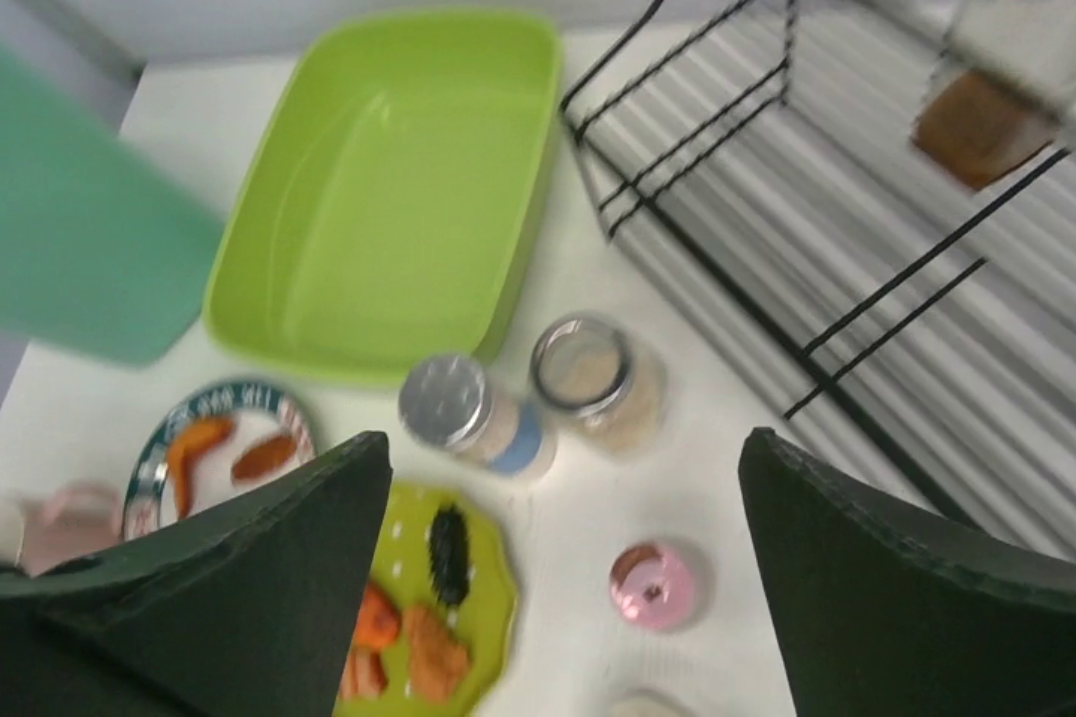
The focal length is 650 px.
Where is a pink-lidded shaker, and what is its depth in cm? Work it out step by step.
Pixel: (653, 580)
Edge pixels: (625, 553), (682, 625)
Size in pixels = √((682 − 625)² + (625 − 553)²) = 92 px
Real size ≈ 4.9 cm
Distance from the camera = focal length × real size / size in pixels = 650 × 4.9 / 92 = 34.6 cm
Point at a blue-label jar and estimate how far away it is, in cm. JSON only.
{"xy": [474, 414], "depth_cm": 37.3}
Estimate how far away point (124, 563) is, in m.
0.073
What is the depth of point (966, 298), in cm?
46.5
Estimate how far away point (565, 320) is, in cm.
43.0
